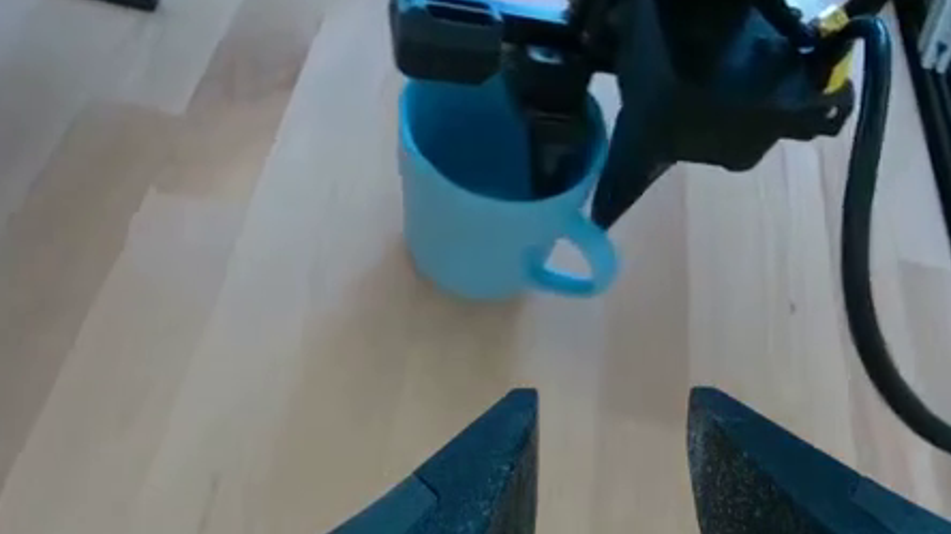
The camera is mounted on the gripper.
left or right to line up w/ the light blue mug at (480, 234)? Left
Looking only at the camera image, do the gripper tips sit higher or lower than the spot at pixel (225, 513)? Higher
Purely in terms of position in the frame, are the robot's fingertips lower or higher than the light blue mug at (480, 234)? Lower
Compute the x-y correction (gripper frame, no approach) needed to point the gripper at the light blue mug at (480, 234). Left: 2 inches, down: 1 inch
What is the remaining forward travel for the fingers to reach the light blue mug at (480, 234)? 7 inches
